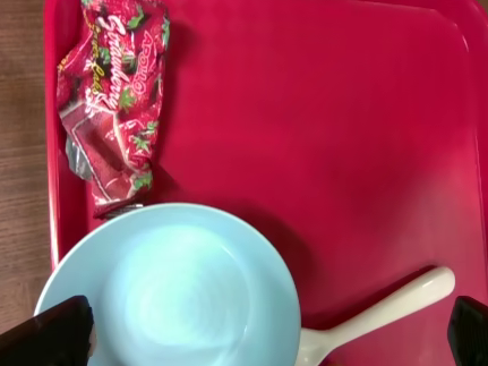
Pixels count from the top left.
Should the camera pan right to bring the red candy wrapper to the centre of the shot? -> no
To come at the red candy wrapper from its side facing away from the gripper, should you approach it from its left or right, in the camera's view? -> left
